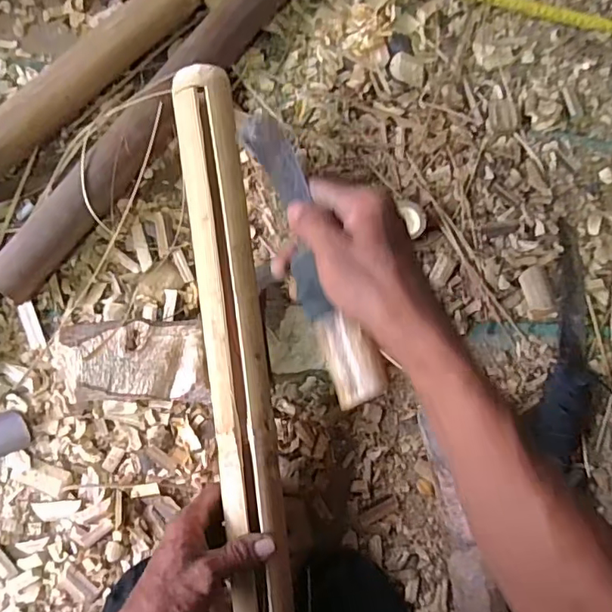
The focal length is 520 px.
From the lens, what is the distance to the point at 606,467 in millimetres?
597

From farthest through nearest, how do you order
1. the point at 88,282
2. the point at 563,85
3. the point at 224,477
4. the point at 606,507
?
the point at 563,85 > the point at 606,507 > the point at 88,282 > the point at 224,477

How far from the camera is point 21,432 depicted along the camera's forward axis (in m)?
0.487

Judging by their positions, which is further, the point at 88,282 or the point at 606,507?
the point at 606,507

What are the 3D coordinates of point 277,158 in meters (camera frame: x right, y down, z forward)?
(-0.023, -0.109, 0.397)

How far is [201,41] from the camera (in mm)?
558

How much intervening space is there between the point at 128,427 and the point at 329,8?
1.739ft

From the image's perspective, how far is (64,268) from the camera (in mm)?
531

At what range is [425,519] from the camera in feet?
1.806

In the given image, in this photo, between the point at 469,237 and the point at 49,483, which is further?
the point at 469,237

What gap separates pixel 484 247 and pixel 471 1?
30.6 centimetres

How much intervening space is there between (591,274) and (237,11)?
0.492 metres

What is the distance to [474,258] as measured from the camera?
0.623 metres

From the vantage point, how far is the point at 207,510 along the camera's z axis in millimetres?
445

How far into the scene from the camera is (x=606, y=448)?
0.603m

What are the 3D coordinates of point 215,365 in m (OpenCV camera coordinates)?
(-0.083, 0.054, 0.465)

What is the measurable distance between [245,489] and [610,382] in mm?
437

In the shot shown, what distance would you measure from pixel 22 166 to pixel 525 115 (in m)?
0.580

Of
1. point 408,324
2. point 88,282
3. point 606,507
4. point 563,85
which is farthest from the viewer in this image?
point 563,85

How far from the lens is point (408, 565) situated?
0.533 meters

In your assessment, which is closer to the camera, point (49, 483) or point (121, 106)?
point (49, 483)

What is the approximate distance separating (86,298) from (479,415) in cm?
39.8

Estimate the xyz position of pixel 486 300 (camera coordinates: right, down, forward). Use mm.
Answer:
(201, -4, 614)
